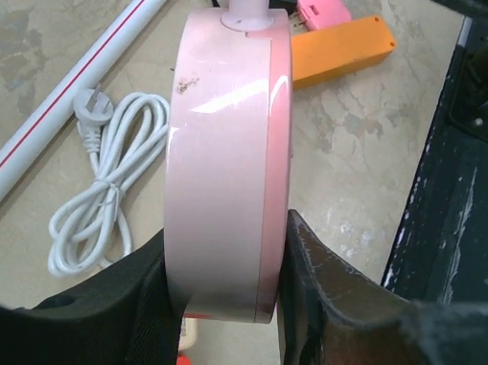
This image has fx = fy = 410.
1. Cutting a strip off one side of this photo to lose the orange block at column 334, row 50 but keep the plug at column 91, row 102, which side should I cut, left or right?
right
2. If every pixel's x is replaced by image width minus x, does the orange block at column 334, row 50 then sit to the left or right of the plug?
left
